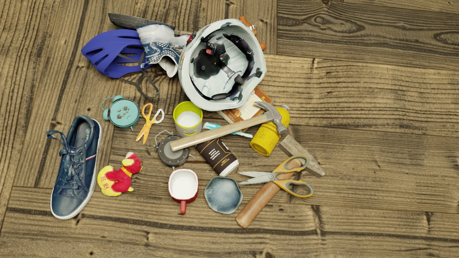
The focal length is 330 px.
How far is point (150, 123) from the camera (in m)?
0.991
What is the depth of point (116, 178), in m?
0.894
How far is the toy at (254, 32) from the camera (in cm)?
108.7
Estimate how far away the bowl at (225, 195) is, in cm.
93.1
